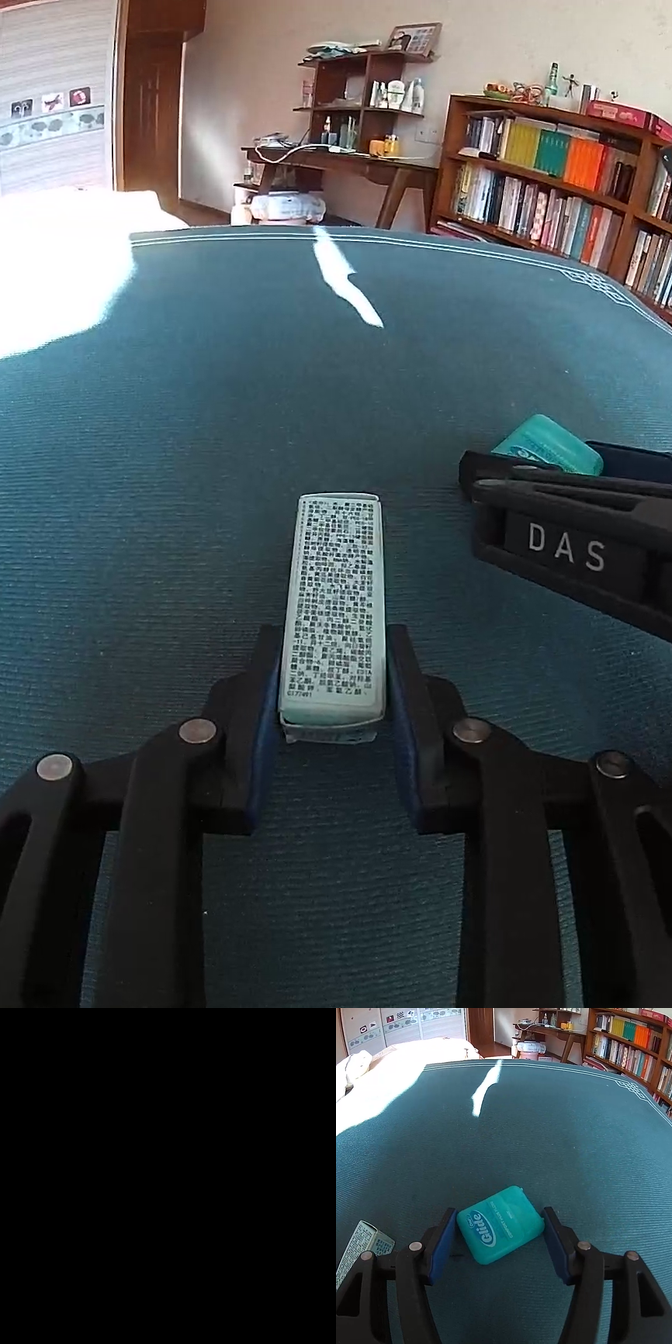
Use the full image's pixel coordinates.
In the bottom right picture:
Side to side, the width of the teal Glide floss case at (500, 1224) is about 4.8 centimeters.
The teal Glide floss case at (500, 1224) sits 10.4 centimeters from the camera.
